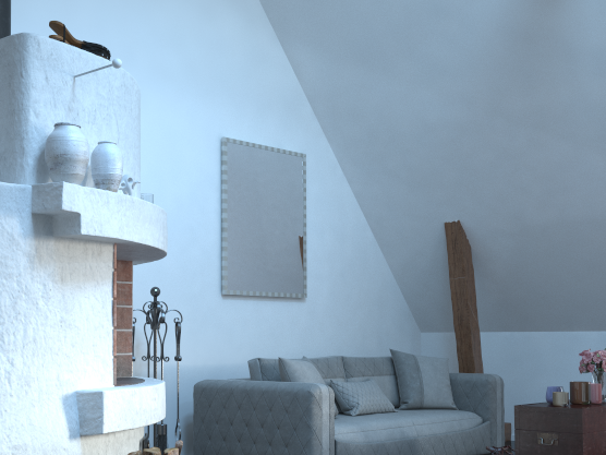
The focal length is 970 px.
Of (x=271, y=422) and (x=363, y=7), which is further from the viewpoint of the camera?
(x=363, y=7)

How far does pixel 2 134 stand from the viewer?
4.46 m

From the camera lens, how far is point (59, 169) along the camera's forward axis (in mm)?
4320

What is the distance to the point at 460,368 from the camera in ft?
27.1

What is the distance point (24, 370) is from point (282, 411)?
223 cm

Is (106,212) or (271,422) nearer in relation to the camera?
(106,212)

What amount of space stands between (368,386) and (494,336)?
2017 millimetres

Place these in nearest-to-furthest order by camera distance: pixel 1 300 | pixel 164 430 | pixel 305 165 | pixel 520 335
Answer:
pixel 1 300 → pixel 164 430 → pixel 305 165 → pixel 520 335

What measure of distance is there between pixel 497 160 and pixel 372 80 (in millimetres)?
1154

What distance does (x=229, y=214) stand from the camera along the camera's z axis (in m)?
7.30

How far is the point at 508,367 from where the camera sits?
28.3 ft

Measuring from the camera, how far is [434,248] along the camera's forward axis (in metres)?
8.48

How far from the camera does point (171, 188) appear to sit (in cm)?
691

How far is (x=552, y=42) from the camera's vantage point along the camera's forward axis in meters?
6.80

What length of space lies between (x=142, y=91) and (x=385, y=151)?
7.42 ft

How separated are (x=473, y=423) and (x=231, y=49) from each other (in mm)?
3413

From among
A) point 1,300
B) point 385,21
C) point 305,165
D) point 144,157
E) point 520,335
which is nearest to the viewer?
point 1,300

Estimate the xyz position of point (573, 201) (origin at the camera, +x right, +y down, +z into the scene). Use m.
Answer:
(2.03, -0.19, 7.49)

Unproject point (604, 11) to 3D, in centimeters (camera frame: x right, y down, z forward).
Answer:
(193, -138, 650)

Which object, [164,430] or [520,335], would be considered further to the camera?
[520,335]

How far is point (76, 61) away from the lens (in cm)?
467

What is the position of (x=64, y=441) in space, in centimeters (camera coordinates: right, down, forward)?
(-109, 98, 430)

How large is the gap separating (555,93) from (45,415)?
441 cm
